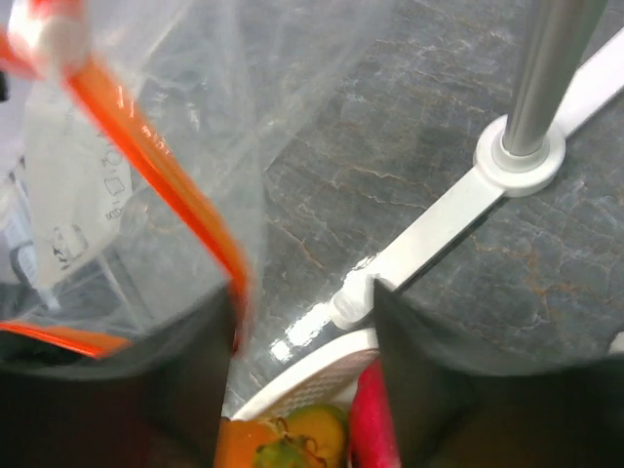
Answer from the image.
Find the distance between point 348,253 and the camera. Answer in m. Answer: 0.336 m
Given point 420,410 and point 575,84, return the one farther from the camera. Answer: Point 575,84
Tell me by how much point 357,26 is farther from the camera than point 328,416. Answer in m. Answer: 0.094 m
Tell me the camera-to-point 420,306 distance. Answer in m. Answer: 0.306 m
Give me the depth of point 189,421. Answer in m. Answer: 0.087 m
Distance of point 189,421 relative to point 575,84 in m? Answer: 0.318 m
